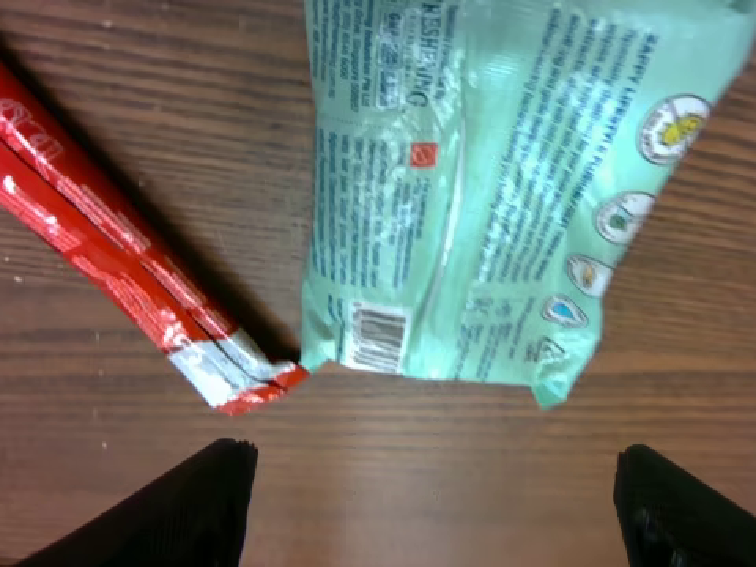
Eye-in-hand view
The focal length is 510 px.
Suppose an object were set at the exact midpoint of the long red packet located at (5, 142) and the barcode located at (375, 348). Would it show up right of the long red packet located at (5, 142) in the image?
(A) no
(B) yes
B
If you cropped inward from the right edge of this photo, which would be cut off first, the barcode or the long red packet located at (5, 142)?
(A) the barcode
(B) the long red packet
A
